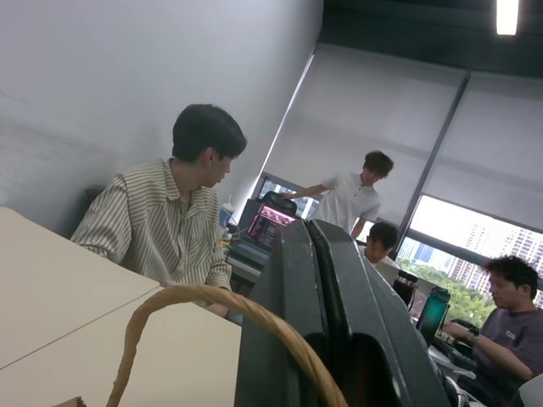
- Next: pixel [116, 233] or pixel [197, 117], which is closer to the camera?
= pixel [116, 233]
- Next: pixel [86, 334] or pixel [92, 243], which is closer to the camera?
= pixel [86, 334]
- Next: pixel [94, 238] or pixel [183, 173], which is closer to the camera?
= pixel [94, 238]
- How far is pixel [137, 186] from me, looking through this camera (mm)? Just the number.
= 893
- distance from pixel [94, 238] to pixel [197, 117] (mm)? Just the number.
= 425
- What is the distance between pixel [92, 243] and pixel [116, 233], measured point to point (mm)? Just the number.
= 61
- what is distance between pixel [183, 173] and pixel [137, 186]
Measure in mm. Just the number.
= 150
